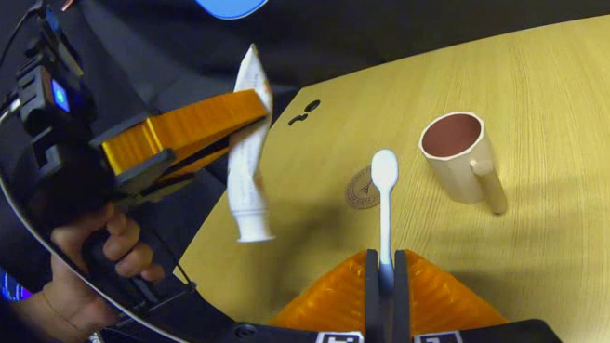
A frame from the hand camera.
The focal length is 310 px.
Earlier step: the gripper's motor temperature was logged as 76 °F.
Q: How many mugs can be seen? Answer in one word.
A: One
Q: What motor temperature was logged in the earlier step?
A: 76 °F
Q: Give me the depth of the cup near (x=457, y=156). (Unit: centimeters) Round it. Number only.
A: 27
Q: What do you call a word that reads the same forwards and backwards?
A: A word that reads the same in both directions is called a palindrome.
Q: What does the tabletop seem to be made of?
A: Light-coloured wood
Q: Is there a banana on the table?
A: No, there isn't
